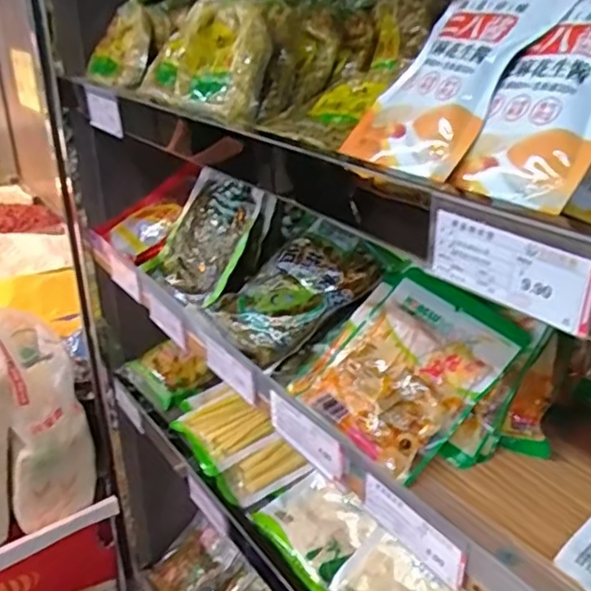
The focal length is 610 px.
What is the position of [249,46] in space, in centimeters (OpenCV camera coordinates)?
(-4.1, -22.0, 53.5)

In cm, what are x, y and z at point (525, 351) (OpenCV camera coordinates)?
(19.0, 4.6, 49.9)

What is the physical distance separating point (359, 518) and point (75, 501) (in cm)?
64.1

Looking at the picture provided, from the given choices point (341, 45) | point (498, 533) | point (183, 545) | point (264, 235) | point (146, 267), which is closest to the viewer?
point (498, 533)

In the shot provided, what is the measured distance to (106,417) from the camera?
1152mm

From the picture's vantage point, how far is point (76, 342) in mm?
1301

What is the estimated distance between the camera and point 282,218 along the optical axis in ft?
2.441

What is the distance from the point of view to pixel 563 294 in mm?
288

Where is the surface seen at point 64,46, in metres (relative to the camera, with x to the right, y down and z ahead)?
(-0.317, -0.341, 0.831)

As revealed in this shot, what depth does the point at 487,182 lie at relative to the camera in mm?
343

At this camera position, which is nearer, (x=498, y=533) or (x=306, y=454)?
(x=498, y=533)

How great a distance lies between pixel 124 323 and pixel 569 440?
70.5cm

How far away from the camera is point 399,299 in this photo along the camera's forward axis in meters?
0.566

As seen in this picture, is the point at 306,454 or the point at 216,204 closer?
the point at 306,454

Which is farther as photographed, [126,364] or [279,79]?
[126,364]

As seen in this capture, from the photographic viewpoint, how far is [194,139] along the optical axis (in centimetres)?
282.7

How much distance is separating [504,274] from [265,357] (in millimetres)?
346

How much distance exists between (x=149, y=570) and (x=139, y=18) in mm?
1016

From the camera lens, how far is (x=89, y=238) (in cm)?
92.1

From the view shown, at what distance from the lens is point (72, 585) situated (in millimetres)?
1213

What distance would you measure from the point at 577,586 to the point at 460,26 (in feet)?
1.226

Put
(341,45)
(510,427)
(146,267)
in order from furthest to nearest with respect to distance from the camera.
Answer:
(146,267), (341,45), (510,427)

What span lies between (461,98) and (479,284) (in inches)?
4.96
